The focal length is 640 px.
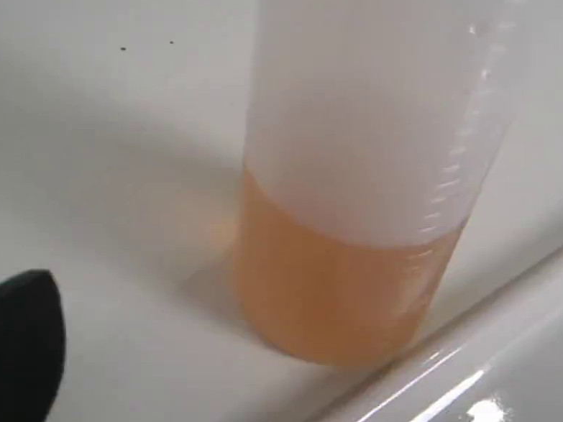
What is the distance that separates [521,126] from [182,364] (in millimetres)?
203

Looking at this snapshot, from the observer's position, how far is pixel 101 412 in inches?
7.42

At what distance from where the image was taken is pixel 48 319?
11.8cm

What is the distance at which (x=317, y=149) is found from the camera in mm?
144

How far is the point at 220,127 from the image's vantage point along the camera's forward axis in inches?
10.99

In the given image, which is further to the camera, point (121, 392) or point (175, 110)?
point (175, 110)

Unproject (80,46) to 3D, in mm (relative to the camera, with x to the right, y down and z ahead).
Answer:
(-92, -76, 301)

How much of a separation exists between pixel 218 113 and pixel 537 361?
0.16 meters

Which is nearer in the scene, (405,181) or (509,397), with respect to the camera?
(405,181)

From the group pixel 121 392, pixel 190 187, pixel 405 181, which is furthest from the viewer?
pixel 190 187

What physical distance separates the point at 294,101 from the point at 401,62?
0.03 metres

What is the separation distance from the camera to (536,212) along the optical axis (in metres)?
0.27

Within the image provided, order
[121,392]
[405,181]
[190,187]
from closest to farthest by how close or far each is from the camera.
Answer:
[405,181] < [121,392] < [190,187]

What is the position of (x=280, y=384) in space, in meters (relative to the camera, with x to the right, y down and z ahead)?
(0.000, 0.053, 0.202)

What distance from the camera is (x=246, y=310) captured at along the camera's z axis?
0.21 meters

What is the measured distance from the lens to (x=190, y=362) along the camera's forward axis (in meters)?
0.20

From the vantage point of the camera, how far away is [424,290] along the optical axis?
0.620 ft

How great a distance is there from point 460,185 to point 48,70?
204mm

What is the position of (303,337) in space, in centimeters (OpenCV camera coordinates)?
(0.7, 3.9, 19.8)

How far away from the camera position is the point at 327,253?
0.543 ft

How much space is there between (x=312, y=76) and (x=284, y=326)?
0.09 m

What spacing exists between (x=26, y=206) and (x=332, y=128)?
13.9 centimetres

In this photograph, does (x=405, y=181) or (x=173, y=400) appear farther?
(x=173, y=400)
